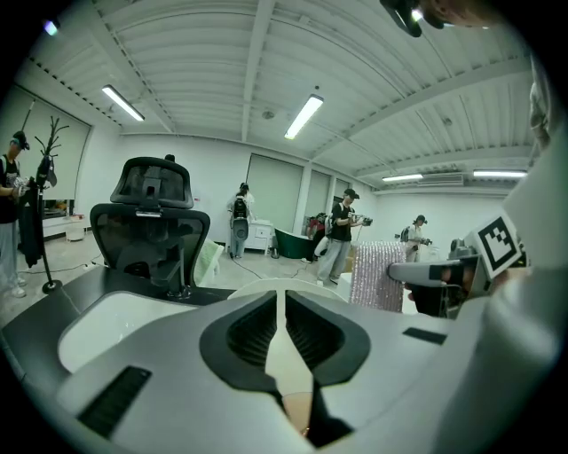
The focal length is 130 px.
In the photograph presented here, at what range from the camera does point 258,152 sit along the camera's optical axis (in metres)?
3.25

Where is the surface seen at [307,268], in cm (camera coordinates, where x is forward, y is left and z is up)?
(273.4, -53.2, -92.4)

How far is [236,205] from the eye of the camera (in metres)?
2.42

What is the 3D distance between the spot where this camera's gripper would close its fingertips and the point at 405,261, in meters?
0.19

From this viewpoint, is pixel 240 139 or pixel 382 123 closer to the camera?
pixel 382 123

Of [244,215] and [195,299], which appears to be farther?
[244,215]

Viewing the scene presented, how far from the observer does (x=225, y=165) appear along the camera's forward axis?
119.18 inches

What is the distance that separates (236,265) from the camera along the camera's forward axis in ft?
7.50

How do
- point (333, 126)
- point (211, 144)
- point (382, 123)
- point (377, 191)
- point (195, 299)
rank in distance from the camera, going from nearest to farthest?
point (195, 299) < point (382, 123) < point (333, 126) < point (211, 144) < point (377, 191)

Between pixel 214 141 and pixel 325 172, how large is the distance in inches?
128.06

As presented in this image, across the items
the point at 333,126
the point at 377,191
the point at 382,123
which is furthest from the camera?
the point at 377,191

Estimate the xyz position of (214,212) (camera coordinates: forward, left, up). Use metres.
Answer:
(3.073, 1.676, 0.309)

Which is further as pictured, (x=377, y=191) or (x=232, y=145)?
(x=377, y=191)

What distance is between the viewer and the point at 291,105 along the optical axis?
175.5 cm

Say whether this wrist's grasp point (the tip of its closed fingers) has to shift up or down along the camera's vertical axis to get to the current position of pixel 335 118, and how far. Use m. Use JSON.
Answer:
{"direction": "up", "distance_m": 1.905}

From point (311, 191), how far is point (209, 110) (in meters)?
3.26

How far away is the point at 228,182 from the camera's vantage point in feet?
10.20

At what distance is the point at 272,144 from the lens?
3.12 meters

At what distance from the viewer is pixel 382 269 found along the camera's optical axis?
0.561 feet

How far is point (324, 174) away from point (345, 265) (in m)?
2.88

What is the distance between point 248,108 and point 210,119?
118.5cm

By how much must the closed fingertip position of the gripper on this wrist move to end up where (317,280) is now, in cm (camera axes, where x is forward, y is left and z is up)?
(203.7, -58.7, -90.4)

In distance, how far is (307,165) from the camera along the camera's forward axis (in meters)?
3.70

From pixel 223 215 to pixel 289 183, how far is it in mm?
1987

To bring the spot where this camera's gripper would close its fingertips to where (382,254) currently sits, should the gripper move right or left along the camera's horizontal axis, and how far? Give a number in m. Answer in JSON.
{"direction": "right", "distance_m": 0.150}

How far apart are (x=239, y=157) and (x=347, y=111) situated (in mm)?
2604

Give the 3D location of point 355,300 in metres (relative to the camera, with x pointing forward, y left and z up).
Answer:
(0.180, -0.116, -0.120)
